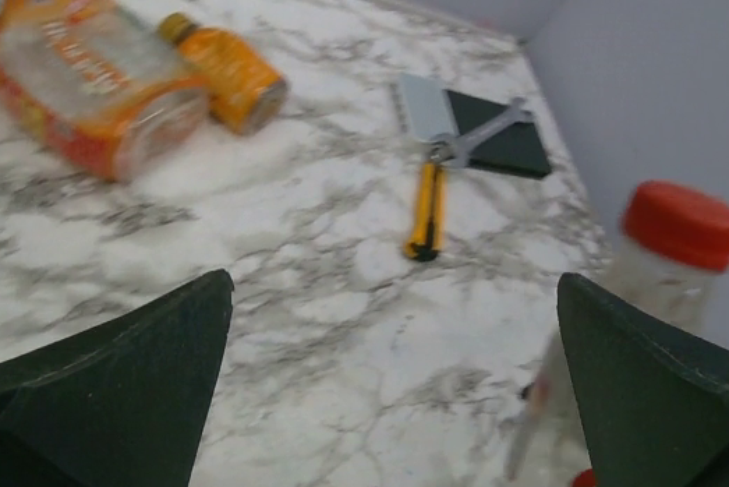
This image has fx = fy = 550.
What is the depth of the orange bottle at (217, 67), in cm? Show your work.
Actual size ≈ 12.3 cm
Edge pixels: (164, 18), (271, 116)
Size in pixels = √((271 − 164)² + (116 − 18)²) = 145 px
Depth = focal length × actual size / size in pixels = 550 × 12.3 / 145 = 46.7 cm
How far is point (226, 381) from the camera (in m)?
0.395
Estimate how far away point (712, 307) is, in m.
0.693
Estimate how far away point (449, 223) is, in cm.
60.5
